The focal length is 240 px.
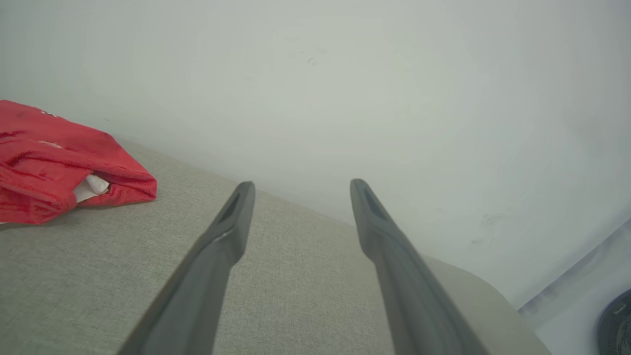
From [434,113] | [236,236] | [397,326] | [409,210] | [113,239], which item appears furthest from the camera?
[409,210]

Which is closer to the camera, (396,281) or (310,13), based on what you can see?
(396,281)

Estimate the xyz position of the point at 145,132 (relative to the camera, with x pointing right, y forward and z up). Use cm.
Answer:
(-40.1, 56.4, 9.0)

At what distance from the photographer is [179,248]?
0.27 m

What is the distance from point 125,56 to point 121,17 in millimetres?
74

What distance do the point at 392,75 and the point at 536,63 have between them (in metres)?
0.37

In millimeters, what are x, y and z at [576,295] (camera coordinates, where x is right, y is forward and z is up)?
(1036, 891, -493)

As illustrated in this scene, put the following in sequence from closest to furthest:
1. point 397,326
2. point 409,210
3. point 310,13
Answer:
point 397,326 → point 310,13 → point 409,210

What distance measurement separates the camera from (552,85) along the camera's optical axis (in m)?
0.60

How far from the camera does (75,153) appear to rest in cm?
24.1

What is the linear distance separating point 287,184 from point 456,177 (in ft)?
1.58

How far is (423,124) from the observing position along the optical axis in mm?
611

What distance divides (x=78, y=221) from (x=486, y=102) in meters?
0.80

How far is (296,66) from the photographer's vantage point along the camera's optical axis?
52.8cm

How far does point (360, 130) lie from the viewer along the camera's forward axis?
60.3cm

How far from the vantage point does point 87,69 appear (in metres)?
0.50

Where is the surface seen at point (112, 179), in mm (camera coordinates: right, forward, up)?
(-239, 279, -10)

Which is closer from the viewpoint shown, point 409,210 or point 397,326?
point 397,326

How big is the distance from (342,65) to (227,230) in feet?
1.74

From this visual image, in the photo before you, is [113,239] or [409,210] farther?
[409,210]

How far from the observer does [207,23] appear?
0.48 metres

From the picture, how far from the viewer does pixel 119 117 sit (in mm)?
544

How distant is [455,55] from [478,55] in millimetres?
59
